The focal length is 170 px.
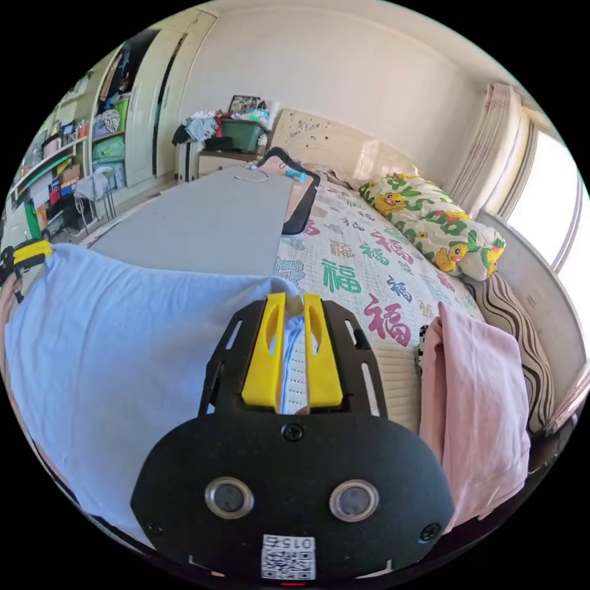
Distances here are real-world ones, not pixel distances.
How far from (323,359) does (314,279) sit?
0.269 m

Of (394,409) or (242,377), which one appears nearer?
(242,377)

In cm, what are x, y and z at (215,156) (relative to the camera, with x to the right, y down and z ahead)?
(-69.5, -125.0, 113.4)

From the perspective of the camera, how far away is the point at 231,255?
29.0 cm

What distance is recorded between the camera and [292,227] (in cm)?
45.0

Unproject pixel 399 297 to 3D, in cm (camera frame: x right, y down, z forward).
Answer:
(25.4, -0.4, 37.5)

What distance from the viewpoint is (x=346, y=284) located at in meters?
0.353

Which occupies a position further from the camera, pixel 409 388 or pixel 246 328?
pixel 409 388

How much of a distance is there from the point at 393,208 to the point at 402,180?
0.350 m

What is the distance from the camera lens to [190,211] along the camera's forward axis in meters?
0.372

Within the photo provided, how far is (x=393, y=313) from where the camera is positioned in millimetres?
328

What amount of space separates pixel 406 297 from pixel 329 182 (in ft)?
4.216

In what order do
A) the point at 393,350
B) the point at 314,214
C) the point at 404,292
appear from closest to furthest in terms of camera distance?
the point at 393,350, the point at 404,292, the point at 314,214

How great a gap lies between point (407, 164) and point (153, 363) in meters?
2.350

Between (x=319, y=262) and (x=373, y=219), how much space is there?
2.173ft

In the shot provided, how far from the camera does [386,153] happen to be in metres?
1.275

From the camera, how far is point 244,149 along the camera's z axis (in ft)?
4.061

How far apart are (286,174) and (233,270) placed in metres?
1.085

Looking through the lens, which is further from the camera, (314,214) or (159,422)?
(314,214)

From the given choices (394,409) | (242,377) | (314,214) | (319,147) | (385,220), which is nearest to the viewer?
(242,377)

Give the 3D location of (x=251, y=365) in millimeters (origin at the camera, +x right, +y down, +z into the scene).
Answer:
(-18, 29, 71)

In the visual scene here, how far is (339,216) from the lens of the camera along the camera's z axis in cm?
65.8

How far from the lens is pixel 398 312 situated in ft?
1.102
